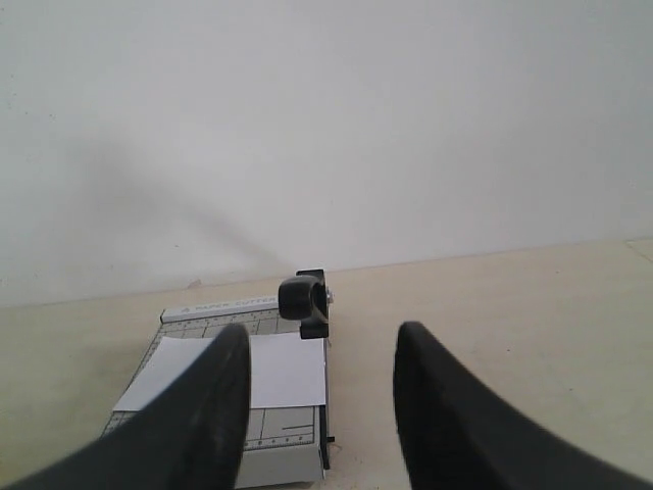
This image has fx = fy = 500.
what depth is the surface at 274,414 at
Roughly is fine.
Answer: About 402 mm from the camera.
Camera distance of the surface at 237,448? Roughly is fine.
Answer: 104 mm.
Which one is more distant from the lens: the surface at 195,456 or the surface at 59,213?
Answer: That would be the surface at 59,213.
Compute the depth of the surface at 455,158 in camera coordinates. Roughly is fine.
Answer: 646 mm, roughly.
